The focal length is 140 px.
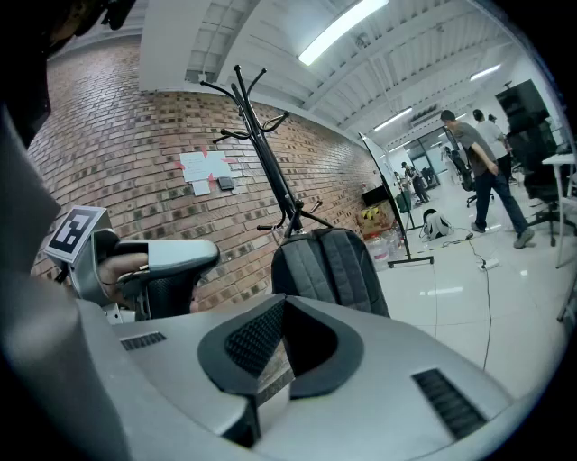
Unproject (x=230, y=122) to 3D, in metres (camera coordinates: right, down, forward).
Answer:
(-0.445, -0.840, 0.857)

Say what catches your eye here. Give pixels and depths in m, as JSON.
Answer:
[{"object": "backpack", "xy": [329, 266], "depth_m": 0.287}]

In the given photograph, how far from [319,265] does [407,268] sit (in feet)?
5.427

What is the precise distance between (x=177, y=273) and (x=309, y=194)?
117.6 centimetres

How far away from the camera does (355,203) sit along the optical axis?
5.695ft

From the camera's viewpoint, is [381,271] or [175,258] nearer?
[175,258]

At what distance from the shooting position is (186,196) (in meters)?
0.597

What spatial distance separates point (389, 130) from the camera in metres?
2.732

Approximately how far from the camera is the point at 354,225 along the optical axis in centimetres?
157.0

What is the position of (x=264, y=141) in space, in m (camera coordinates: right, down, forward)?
(-0.075, -0.292, 0.406)

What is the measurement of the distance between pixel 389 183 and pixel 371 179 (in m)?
1.762

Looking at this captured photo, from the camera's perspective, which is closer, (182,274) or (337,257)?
(182,274)

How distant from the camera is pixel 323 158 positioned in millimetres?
1528

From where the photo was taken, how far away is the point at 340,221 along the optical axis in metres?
1.382

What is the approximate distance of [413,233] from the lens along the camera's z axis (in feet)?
6.219

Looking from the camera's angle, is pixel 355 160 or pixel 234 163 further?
pixel 355 160

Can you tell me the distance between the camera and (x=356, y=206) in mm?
1736

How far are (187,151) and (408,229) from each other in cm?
325.8
